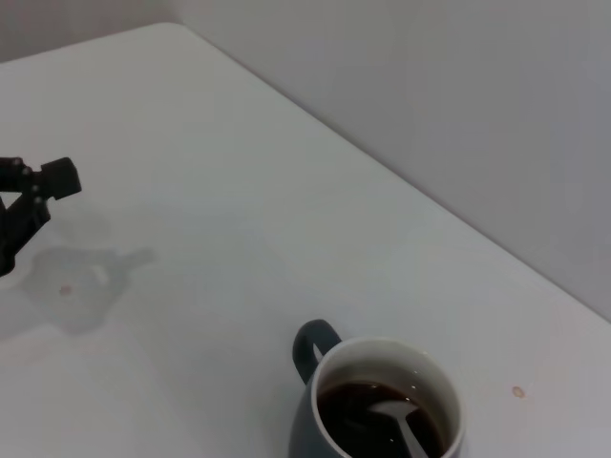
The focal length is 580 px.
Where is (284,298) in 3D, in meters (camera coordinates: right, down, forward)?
(-0.021, 0.051, 0.437)

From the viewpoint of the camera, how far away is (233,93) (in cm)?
62.8

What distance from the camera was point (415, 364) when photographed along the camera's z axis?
319 millimetres

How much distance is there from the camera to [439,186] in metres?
0.52

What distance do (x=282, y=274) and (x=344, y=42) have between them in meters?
0.22

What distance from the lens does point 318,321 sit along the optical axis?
0.34 meters

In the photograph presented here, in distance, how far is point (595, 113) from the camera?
37.6 cm

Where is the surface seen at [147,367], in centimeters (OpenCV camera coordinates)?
(-10.8, 9.1, 38.4)

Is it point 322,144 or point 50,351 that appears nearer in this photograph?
point 50,351

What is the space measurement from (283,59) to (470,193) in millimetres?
248

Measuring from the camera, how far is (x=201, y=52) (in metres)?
0.69

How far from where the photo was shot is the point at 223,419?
36.5cm

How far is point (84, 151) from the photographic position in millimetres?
533

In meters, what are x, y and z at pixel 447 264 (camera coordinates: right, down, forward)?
(0.112, 0.029, 0.482)

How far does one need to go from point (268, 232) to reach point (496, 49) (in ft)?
0.73

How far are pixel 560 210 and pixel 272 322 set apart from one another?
0.23 m

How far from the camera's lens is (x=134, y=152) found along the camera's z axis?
0.54 m

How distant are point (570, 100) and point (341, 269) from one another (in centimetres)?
20.4

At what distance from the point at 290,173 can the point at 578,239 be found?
0.825ft

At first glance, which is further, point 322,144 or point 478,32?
point 322,144

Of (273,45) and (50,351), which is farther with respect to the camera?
(273,45)
